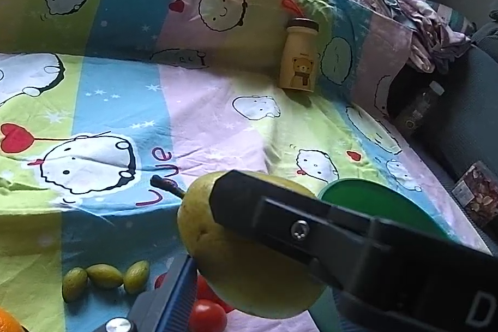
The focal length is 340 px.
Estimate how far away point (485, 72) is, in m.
0.771
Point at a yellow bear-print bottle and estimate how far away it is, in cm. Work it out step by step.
Position in the image: (299, 63)
Endpoints: (283, 51), (318, 57)
Span in the image = sqrt((318 - 283)^2 + (57 - 51)^2) = 36 px
Physical span ≈ 6.5 cm
Distance from the camera = focal length * physical span / span in the image = 340 * 6.5 / 36 = 61.4 cm
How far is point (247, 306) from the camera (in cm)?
11.2
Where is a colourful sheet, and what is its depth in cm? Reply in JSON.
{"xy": [39, 66], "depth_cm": 35.7}
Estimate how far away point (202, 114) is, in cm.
43.1
